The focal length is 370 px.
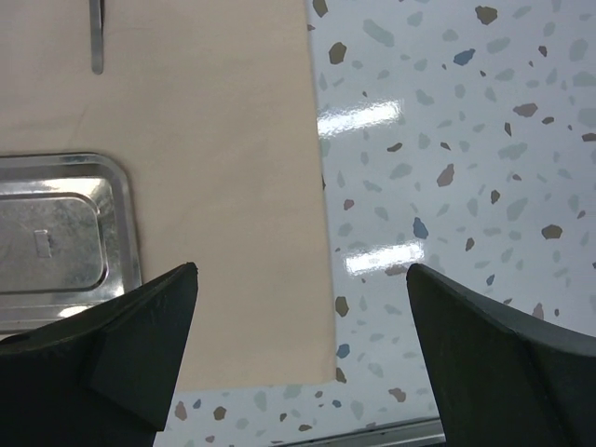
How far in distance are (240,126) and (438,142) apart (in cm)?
17.7

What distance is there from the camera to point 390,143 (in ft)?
1.077

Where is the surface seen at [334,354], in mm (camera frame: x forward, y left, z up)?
(357, -29, -122)

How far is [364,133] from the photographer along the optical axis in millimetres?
327

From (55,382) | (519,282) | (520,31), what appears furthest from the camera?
(519,282)

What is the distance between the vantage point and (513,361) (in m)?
0.074

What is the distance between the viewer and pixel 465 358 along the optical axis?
0.097 m

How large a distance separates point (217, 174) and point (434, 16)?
23.3 centimetres

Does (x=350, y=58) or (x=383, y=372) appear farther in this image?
(x=383, y=372)

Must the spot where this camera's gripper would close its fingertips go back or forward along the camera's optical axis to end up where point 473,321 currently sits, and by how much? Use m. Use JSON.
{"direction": "back", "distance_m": 0.058}

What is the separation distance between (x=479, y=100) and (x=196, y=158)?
0.256 metres

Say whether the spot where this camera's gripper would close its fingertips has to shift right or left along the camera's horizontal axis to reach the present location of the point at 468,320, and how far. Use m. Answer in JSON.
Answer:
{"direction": "right", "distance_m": 0.044}

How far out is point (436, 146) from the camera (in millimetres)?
328

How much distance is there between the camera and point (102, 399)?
0.263ft

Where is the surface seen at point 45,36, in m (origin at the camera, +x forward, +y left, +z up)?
(0.312, 0.224, 0.166)

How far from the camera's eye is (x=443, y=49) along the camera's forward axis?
0.316m

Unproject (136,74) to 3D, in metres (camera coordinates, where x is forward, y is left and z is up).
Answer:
(0.317, 0.147, 0.135)

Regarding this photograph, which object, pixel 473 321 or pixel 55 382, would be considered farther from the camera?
pixel 473 321

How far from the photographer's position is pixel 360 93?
32.2 centimetres

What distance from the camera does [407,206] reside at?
1.105ft

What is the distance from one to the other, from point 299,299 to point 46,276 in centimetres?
24.1

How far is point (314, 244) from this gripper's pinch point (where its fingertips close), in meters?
0.191

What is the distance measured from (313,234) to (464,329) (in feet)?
0.804

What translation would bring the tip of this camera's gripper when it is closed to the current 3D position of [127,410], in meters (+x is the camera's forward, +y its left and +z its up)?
(-0.059, 0.043, -0.027)

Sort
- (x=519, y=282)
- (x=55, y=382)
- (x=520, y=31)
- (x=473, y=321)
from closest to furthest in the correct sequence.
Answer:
(x=55, y=382) → (x=473, y=321) → (x=520, y=31) → (x=519, y=282)

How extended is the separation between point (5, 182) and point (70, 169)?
6.4cm
